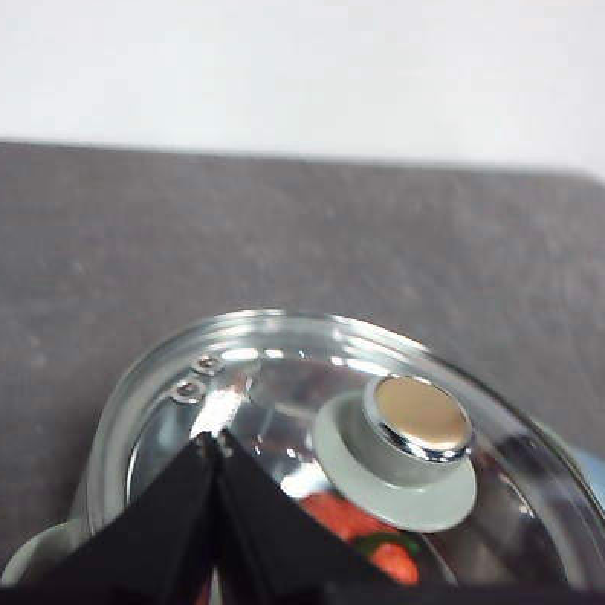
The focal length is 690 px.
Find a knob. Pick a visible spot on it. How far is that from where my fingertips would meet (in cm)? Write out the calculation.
Where the fingertips would meet: pixel (212, 452), depth ≈ 13.3 cm
Knob: pixel (407, 439), depth ≈ 25.9 cm
Ahead = object depth − fingertip depth = 25.9 − 13.3 = 12.6 cm
Right of the fingertips ≈ 7.2 cm
Down from the fingertips ≈ 2.0 cm
Straight-line distance = √(ahead² + right² + down²) = √(12.6² + 7.2² + 2.0²) = 14.6 cm
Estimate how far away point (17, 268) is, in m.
0.591
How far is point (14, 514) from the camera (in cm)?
41.4
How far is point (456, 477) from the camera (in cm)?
27.3
